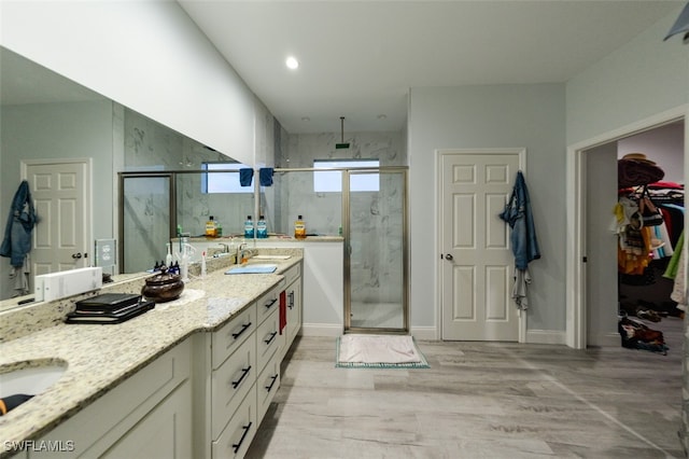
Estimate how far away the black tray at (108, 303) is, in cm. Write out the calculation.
Edges: (76, 302), (138, 302)
Actual size ≈ 26.3 cm
Apparent size = 138 - 76 = 62 px
Focal length ≈ 260 px
Depth = focal length · actual size / apparent size = 260 · 26.3 / 62 = 110.3 cm
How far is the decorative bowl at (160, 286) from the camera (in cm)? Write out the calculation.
Edges: (142, 286), (184, 286)
Actual size ≈ 21.4 cm
Apparent size = 184 - 142 = 42 px
Depth = focal length · actual size / apparent size = 260 · 21.4 / 42 = 132.5 cm
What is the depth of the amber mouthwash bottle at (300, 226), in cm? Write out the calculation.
Edges: (300, 215), (300, 238)
Actual size ≈ 28.9 cm
Apparent size = 238 - 215 = 23 px
Depth = focal length · actual size / apparent size = 260 · 28.9 / 23 = 326.7 cm
